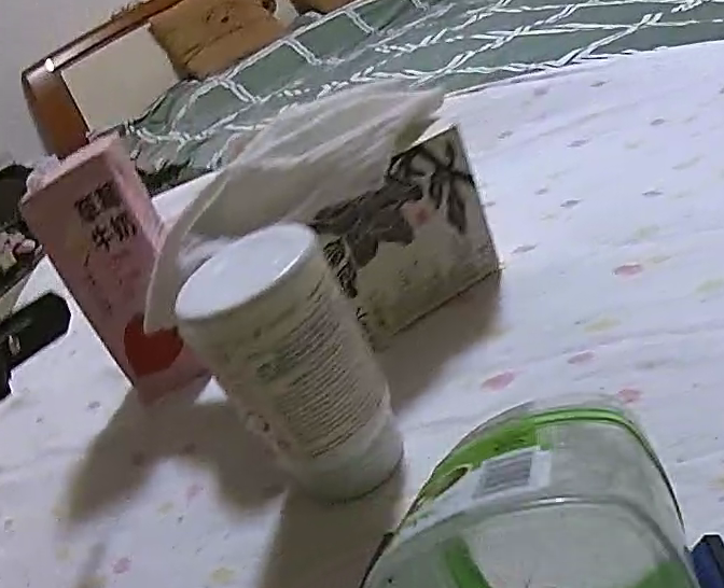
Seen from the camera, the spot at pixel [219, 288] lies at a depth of 19.1 centimetres.
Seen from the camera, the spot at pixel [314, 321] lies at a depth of 19.0 centimetres.
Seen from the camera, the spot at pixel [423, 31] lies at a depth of 199.6 centimetres.
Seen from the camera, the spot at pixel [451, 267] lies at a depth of 28.8 centimetres.
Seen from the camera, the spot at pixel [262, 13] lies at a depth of 249.1 centimetres.
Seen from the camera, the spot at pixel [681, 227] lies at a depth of 27.4 centimetres.
